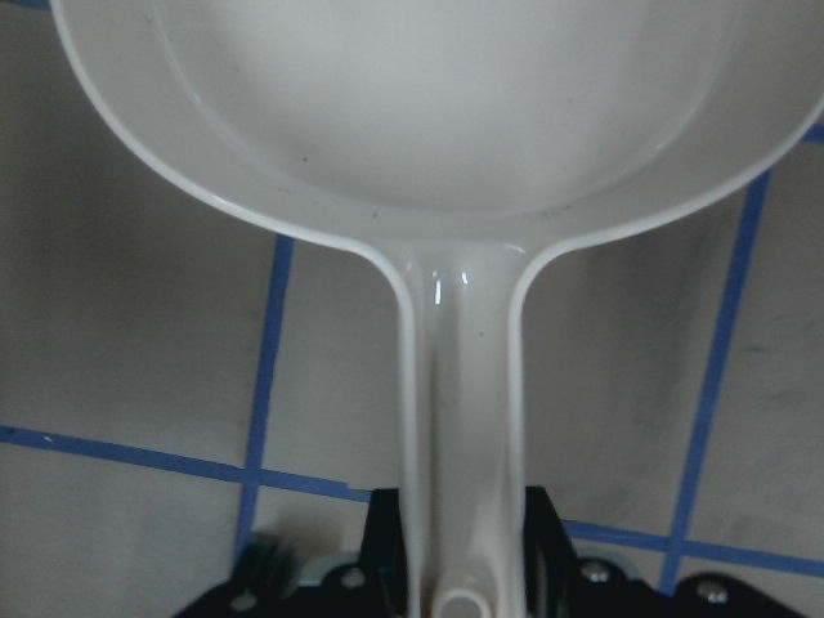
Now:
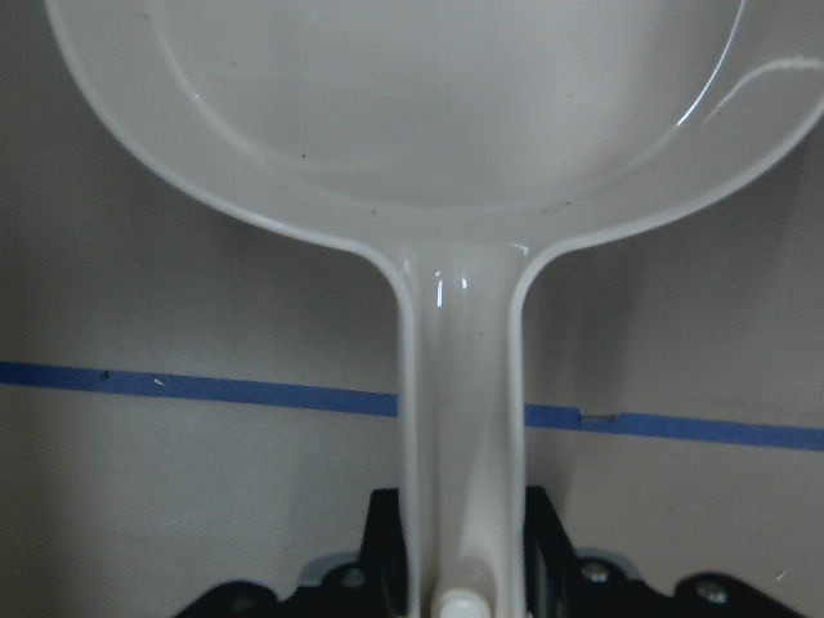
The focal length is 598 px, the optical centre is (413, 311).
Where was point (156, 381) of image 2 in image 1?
[46, 438]
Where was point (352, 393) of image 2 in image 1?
[181, 457]
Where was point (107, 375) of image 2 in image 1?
[13, 431]
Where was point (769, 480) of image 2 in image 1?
hidden
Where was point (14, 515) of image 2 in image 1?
out of view
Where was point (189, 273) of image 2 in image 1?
[75, 364]
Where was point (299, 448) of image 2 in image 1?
[141, 495]
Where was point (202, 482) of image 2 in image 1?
[70, 514]
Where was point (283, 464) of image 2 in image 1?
[129, 506]
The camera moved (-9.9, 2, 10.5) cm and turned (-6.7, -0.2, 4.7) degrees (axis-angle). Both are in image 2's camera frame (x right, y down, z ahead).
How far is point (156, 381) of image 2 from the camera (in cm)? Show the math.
Same point in image 1: (46, 438)
Lens distortion: small
With the camera's turn undone = (46, 438) rotated by (6.7, 0.2, -4.7) degrees = (65, 395)
Disparity in x = 65 - 156 = -91 px
Pixels from centre = 65 - 413 = -348 px
Depth = (focal length * move right - pixels from centre * move ahead) / disparity = (598 * (-9.9) - (-348) * 10.5) / (-91) = (-5920.2 - (-3654)) / (-91) = -2266.2 / (-91) = 24.9 cm
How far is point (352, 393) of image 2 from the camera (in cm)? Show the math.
Same point in image 1: (181, 457)
Lens distortion: small
With the camera's turn undone = (181, 457) rotated by (6.7, 0.2, -4.7) degrees = (198, 402)
Disparity in x = 198 - 352 = -154 px
Pixels from centre = 198 - 413 = -215 px
Depth = (focal length * move right - pixels from centre * move ahead) / disparity = (598 * (-9.9) - (-215) * 10.5) / (-154) = (-5920.2 - (-2257.5)) / (-154) = -3662.7 / (-154) = 23.8 cm
